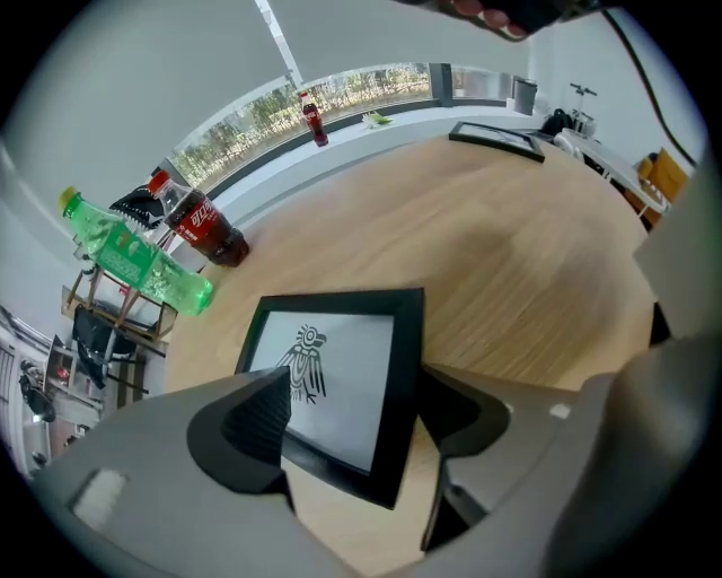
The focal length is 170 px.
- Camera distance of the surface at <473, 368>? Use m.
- From where the picture was taken, the surface at <473, 368> is about 0.099 m away.
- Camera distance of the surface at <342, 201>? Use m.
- From where the picture was taken, the surface at <342, 201> is about 0.234 m away.
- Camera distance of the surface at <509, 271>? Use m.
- From where the picture was taken, the surface at <509, 271> is about 0.122 m away.
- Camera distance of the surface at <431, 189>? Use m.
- From where the picture was taken, the surface at <431, 189> is about 0.201 m away.
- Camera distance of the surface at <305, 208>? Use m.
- From where the picture was taken, the surface at <305, 208> is about 0.252 m away.
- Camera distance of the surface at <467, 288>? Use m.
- From where the picture was taken, the surface at <467, 288> is about 0.127 m away.
